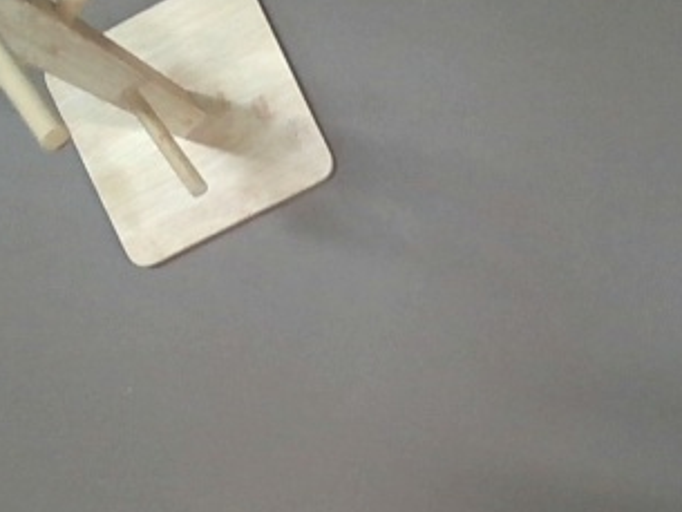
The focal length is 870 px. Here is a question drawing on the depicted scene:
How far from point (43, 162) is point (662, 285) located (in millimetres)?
449

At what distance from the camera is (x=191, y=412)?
2.050ft

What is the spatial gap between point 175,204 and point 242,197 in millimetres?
49

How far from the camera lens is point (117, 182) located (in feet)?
2.063

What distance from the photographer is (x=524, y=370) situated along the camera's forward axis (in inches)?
23.41

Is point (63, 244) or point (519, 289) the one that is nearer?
point (519, 289)

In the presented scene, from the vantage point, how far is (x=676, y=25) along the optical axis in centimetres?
58.7

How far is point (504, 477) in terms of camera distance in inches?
23.39

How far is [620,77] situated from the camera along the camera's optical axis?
591 mm

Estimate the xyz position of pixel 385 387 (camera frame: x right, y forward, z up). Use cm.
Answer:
(3.2, 60.7, -9.4)

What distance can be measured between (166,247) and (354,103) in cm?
16.6

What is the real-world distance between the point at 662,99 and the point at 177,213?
1.127 feet

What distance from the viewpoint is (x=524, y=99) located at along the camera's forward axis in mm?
599

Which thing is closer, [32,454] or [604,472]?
[604,472]

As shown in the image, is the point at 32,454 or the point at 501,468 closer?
the point at 501,468

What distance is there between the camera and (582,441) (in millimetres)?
588

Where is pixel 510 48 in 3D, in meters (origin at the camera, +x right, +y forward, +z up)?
(0.117, 0.601, 0.142)

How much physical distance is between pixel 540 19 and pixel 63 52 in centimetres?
33.1

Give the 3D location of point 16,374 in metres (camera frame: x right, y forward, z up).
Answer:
(-0.239, 0.643, -0.088)

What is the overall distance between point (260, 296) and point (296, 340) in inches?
1.61

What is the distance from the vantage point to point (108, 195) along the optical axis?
0.630 metres
